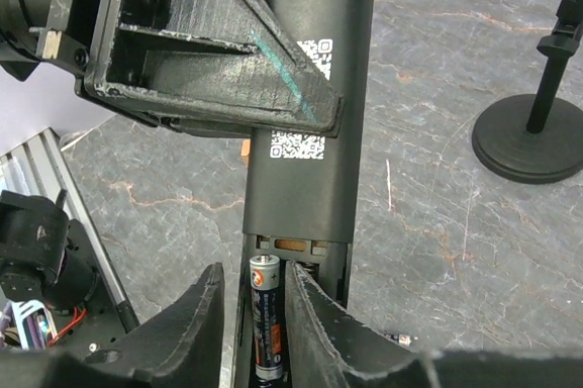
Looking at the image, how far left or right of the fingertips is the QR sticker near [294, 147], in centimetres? right 1.4 cm
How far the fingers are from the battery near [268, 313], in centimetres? 1.5 cm
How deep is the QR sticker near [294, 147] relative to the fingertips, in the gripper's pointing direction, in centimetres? 3.1 cm
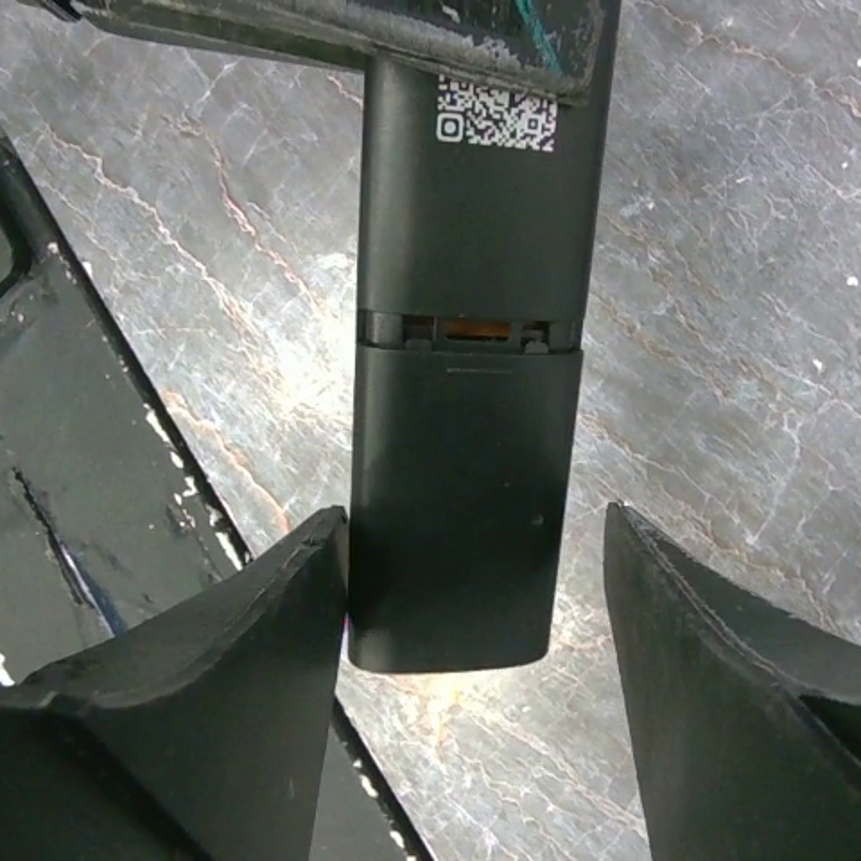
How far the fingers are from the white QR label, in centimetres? 7.2 cm
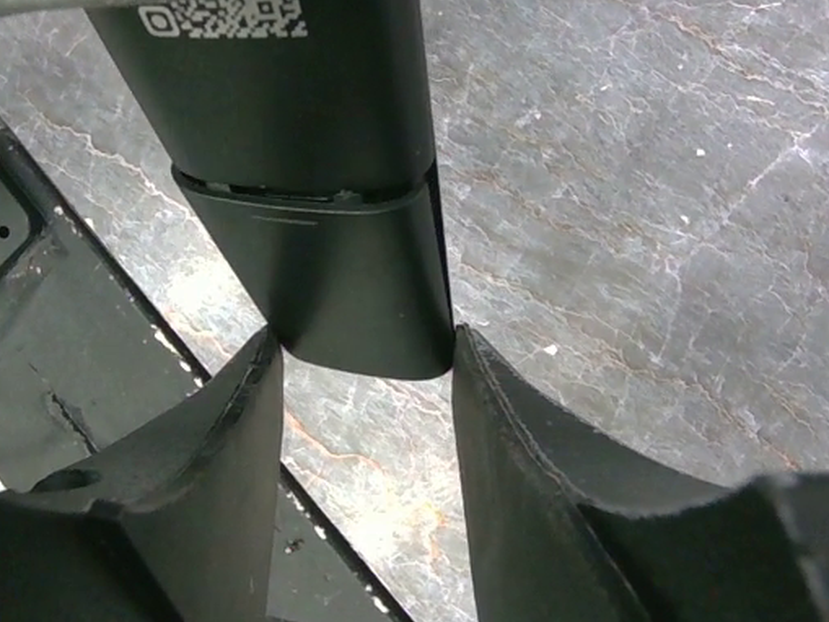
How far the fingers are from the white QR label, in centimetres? 8.8 cm
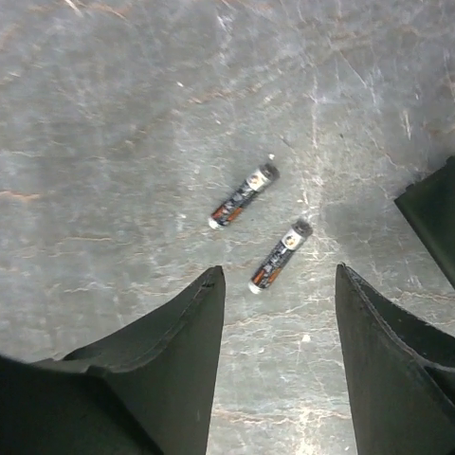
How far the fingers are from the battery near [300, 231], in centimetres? 5.6 cm
